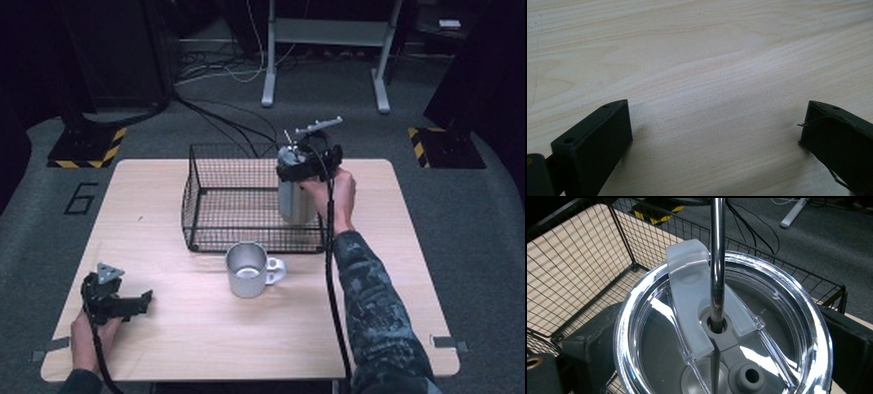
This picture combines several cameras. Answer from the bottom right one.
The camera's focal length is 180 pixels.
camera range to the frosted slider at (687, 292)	76 millimeters.
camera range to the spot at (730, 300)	74 millimeters.
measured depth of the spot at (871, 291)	1127 millimeters.
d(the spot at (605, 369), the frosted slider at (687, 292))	42 millimeters.
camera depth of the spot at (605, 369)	64 millimeters.
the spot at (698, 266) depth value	81 millimeters.
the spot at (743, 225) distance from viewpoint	1420 millimeters.
